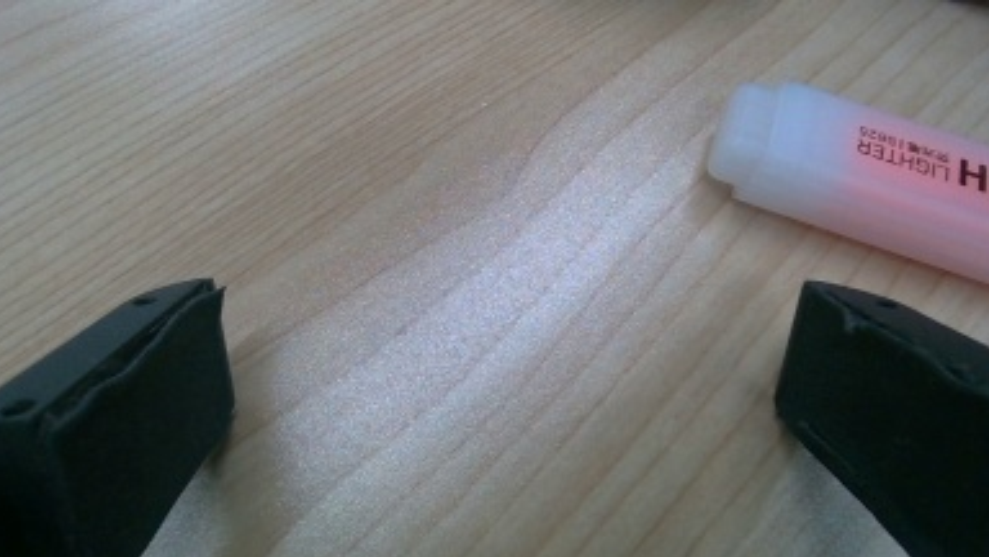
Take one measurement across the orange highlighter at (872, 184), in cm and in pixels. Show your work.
Physical size ≈ 2.3 cm
Endpoints: (855, 239), (895, 117)
Apparent size = √((895 - 855)² + (239 - 117)²) = 128 px
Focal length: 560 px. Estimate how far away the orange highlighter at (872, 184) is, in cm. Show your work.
Depth = focal length · physical size / apparent size = 560 · 2.3 / 128 = 10.1 cm
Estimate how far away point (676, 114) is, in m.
0.121
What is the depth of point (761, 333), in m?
0.101
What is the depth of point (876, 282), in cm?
10.6
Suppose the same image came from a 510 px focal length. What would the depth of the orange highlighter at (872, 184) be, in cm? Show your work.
Depth = focal length · physical size / apparent size = 510 · 2.3 / 128 = 9.2 cm
